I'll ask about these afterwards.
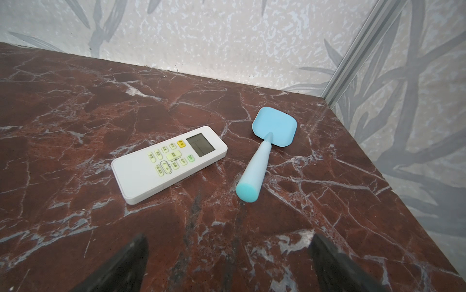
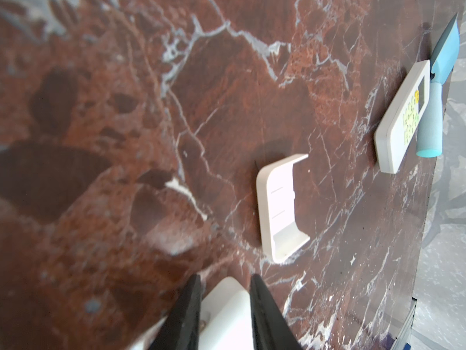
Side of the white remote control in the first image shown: left.
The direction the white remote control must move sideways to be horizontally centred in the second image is left.
